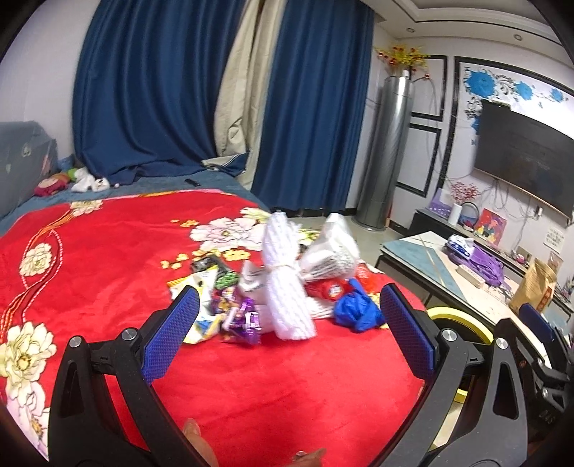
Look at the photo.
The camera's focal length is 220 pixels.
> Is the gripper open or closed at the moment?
The gripper is open, with its black jaws spread apart.
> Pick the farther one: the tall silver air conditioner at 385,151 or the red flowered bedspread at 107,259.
tall silver air conditioner
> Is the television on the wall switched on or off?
It looks switched off.
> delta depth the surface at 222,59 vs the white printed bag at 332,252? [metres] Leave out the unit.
0.980
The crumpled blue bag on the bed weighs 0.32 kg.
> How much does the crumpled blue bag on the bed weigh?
The crumpled blue bag weighs 0.32 kg.
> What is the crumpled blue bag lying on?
The crumpled blue bag is lying on the red flowered bedspread.
